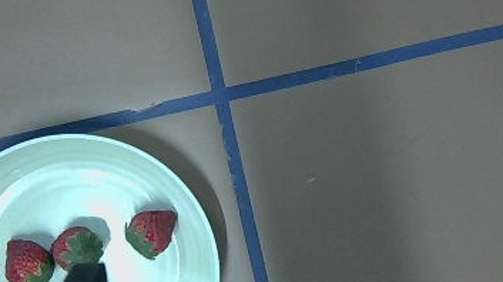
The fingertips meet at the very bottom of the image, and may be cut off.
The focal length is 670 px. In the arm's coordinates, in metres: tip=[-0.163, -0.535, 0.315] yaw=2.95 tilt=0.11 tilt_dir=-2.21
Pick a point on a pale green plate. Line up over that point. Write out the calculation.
Pale green plate: at (53, 184)
Spot straight below the gripper: (264, 127)
Offset right in the picture ≈ -0.149 m
Offset up in the picture ≈ -0.035 m
Picture right, in the arm's axes = (cos(yaw), sin(yaw)) = (cos(2.95), sin(2.95)) = (-0.982, 0.190)
Picture up, in the arm's axes = (-sin(yaw), cos(yaw)) = (-0.190, -0.982)
Move = offset right · picture right + offset up · picture up = -0.149 · (-0.982, 0.190) + (-0.035) · (-0.190, -0.982) = (0.153, 0.006) m
Goal = tip + move = (-0.163, -0.535) + (0.153, 0.006) = (-0.010, -0.529) m
Distance to move = √(0.153² + 0.006²) = 0.153 m
Lined up before moving (within 0.02 m)? 0.153 ≥ 0.02, so no
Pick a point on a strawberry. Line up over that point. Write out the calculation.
Strawberry: at (148, 231)
Spot straight below the gripper: (264, 127)
Offset right in the picture ≈ -0.080 m
Offset up in the picture ≈ -0.064 m
Picture right, in the arm's axes = (cos(yaw), sin(yaw)) = (cos(2.95), sin(2.95)) = (-0.982, 0.190)
Picture up, in the arm's axes = (-sin(yaw), cos(yaw)) = (-0.190, -0.982)
Move = offset right · picture right + offset up · picture up = -0.080 · (-0.982, 0.190) + (-0.064) · (-0.190, -0.982) = (0.091, 0.048) m
Goal = tip + move = (-0.163, -0.535) + (0.091, 0.048) = (-0.072, -0.487) m
Distance to move = √(0.091² + 0.048²) = 0.103 m
Lined up before moving (within 0.02 m)? 0.103 ≥ 0.02, so no
